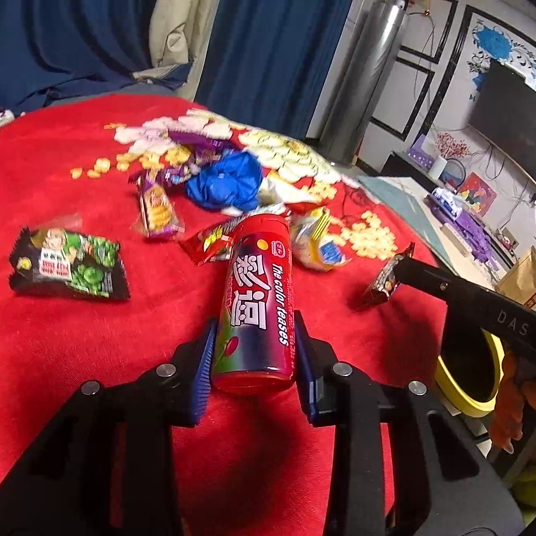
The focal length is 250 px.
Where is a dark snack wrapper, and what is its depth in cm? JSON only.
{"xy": [50, 261], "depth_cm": 11.1}
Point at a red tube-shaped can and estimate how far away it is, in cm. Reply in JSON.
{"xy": [254, 346], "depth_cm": 8.8}
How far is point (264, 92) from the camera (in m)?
1.66
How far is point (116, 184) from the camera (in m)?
0.20
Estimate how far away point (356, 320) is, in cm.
16.4
